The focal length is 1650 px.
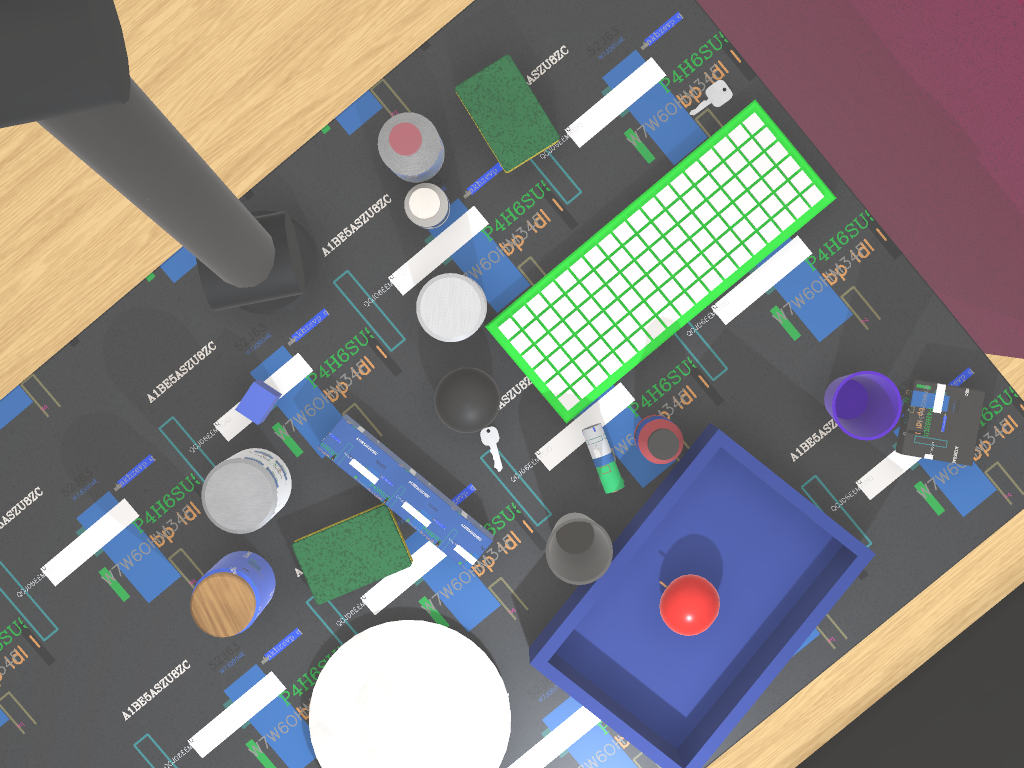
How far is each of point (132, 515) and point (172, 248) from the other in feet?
2.753

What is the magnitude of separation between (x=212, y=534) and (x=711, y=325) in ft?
1.836

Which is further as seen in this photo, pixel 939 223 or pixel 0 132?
pixel 0 132

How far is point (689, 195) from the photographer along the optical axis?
1.678m

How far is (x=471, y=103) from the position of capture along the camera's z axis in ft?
5.444

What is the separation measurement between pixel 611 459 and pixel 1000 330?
2.722 ft

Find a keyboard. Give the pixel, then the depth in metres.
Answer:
[660,261], 1.685 metres

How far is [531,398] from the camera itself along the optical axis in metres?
1.707

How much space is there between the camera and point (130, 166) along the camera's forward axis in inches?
43.11

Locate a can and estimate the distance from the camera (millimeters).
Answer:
[246,490], 1602 millimeters

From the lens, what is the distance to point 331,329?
5.587ft

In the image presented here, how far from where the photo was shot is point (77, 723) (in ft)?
5.665

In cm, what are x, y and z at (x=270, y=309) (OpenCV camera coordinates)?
(-24.3, -7.5, 166.7)

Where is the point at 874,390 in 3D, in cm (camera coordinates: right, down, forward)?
(36.7, 0.7, 167.4)

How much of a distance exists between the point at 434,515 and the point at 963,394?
0.550 metres

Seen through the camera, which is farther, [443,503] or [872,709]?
[872,709]

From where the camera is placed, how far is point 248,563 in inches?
65.10

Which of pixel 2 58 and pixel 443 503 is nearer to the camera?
pixel 2 58

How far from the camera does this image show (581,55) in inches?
66.40
